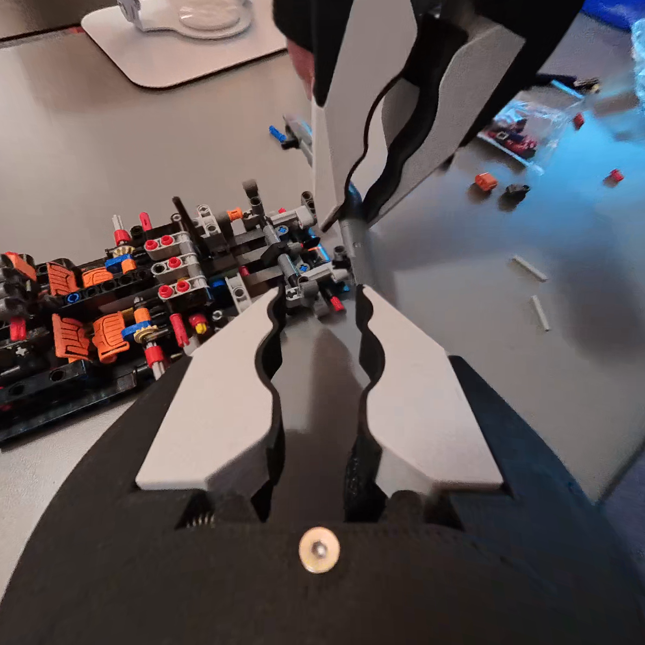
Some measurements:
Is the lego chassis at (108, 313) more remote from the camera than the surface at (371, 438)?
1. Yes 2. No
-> 1.
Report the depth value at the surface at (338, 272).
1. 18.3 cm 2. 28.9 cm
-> 1.
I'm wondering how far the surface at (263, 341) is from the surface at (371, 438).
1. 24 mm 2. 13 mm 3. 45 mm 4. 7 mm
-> 3.
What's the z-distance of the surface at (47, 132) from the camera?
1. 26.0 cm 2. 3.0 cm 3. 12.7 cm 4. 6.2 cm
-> 1.
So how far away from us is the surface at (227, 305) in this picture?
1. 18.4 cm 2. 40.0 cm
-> 1.
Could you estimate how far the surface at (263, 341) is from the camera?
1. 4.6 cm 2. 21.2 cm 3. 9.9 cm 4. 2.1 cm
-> 3.
